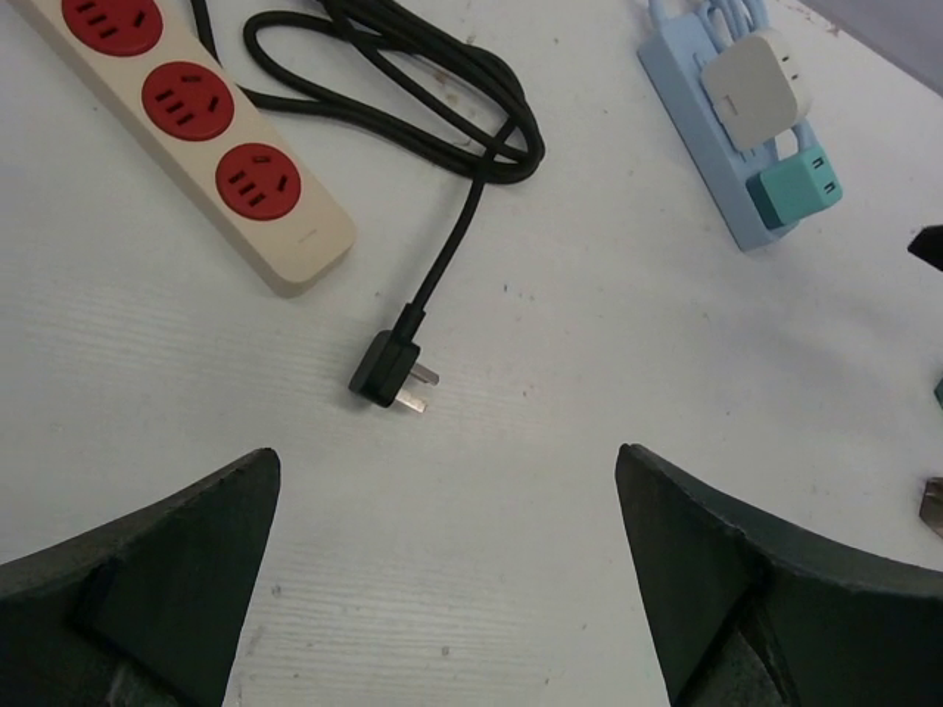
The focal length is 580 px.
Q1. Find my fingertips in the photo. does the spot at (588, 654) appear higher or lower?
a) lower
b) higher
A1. a

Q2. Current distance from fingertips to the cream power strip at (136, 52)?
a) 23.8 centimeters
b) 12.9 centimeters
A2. a

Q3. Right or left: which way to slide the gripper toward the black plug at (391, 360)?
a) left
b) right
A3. a

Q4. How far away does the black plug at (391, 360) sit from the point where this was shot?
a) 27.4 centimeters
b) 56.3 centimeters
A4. a

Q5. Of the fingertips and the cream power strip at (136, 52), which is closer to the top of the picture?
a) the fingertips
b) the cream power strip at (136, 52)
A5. b

